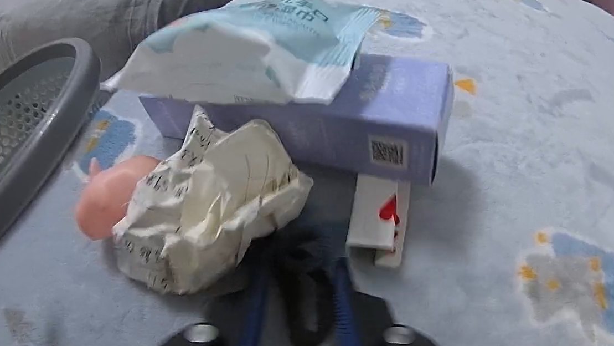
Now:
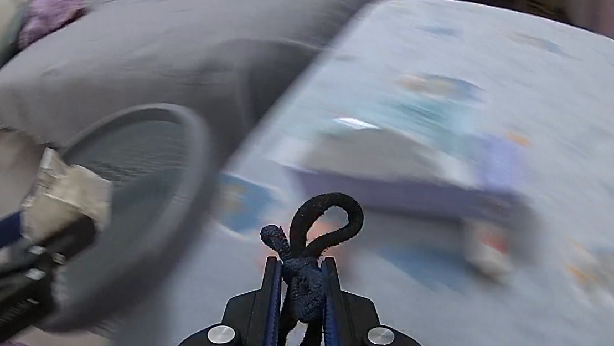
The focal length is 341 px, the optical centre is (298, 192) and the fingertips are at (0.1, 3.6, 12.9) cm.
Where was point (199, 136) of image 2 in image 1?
[79, 70]
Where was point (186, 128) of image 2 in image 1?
[75, 62]
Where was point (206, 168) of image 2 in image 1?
[74, 104]
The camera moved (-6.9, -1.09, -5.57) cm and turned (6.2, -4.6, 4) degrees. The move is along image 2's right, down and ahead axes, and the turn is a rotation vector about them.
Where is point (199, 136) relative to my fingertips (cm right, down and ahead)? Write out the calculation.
In image 1: (79, 70)
Lens distortion: too large to triangulate
Depth ≈ 28.8 cm
Right of the camera ≈ -8.7 cm
Down from the camera ≈ -4.9 cm
Offset = (right, down, depth) − fingertips = (-8.7, -4.9, 28.8) − (0.1, 3.6, 12.9) = (-8.8, -8.5, 15.9) cm
Is that point where the fingertips would close? no
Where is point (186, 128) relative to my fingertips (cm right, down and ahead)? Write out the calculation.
In image 1: (75, 62)
Lens distortion: too large to triangulate
Depth ≈ 30.9 cm
Right of the camera ≈ -10.7 cm
Down from the camera ≈ -6.1 cm
Offset = (right, down, depth) − fingertips = (-10.7, -6.1, 30.9) − (0.1, 3.6, 12.9) = (-10.8, -9.7, 18.0) cm
Is that point where the fingertips would close? no
